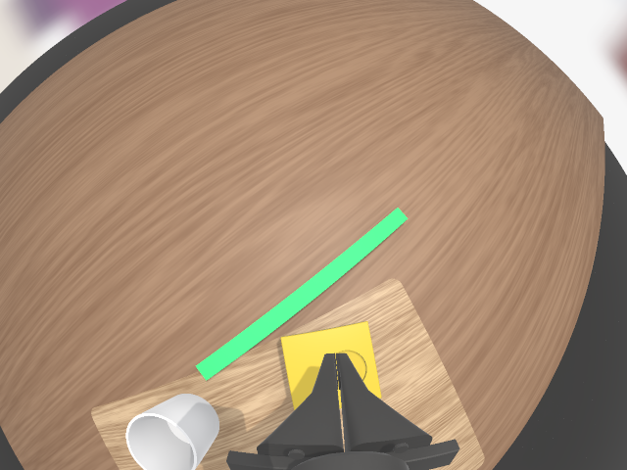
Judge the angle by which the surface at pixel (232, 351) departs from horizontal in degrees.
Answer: 0°
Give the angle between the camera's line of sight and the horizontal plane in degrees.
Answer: 70°
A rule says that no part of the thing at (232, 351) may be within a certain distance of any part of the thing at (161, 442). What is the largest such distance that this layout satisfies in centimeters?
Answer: 1.8 centimeters
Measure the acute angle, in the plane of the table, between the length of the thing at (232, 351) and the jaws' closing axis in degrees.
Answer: 39°
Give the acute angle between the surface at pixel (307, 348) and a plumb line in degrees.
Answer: 90°
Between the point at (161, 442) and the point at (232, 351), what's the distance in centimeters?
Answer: 9.7 centimeters
